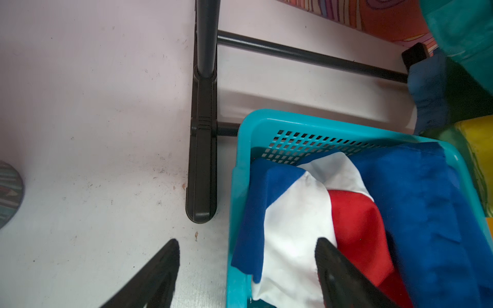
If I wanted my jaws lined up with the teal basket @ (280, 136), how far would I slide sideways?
About 3.9 centimetres to the right, I think.

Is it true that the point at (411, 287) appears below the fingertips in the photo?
Yes.

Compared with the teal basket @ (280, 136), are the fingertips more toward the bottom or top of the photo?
The fingertips are closer to the bottom edge than the teal basket @ (280, 136).

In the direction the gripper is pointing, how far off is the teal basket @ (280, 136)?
I'd say 13.1 centimetres.

